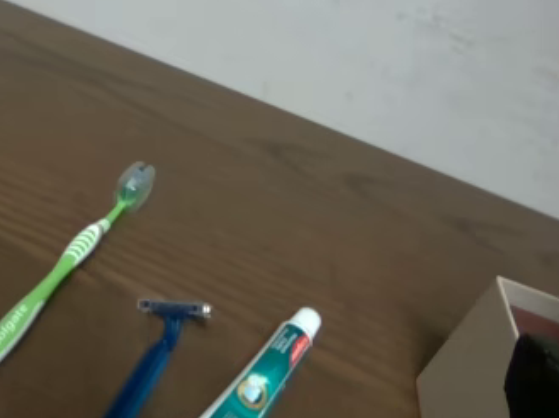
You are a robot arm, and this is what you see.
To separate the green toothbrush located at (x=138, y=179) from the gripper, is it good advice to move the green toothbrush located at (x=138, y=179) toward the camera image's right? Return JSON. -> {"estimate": "no"}
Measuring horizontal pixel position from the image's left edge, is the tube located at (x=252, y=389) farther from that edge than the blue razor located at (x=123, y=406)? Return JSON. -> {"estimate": "yes"}
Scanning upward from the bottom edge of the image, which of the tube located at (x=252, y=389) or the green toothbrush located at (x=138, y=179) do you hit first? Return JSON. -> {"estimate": "the tube"}
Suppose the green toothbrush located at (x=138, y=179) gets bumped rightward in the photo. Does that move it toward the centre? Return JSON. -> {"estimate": "yes"}
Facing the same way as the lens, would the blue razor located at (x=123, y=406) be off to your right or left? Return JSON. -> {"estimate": "left"}
